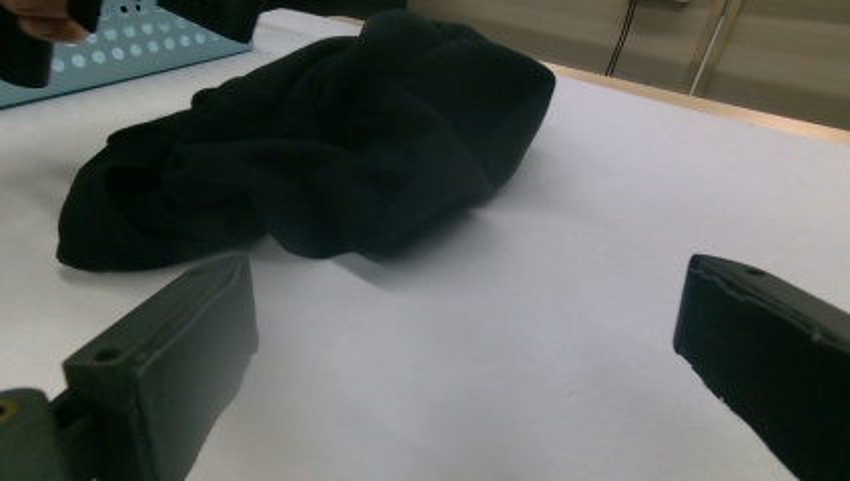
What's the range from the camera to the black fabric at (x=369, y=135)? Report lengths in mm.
About 218 millimeters.
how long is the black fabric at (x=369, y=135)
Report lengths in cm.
23.7 centimeters or so.
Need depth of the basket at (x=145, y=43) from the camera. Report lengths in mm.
Around 378 millimeters.
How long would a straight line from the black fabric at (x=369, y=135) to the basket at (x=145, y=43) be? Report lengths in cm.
I get 29.4 centimeters.
